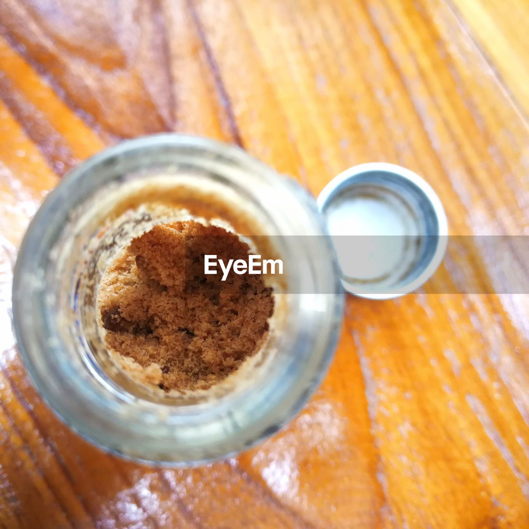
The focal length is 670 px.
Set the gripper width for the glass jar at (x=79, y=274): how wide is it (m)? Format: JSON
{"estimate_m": 0.067}
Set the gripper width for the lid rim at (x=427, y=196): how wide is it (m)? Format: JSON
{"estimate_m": 0.036}
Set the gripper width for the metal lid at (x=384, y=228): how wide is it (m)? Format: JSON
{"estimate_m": 0.039}
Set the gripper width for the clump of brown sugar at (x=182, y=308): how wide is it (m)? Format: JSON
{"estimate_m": 0.040}
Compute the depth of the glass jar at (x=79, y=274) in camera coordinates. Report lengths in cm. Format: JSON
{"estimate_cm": 14.7}
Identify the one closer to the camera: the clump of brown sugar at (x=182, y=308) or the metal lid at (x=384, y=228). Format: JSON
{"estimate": "clump of brown sugar"}
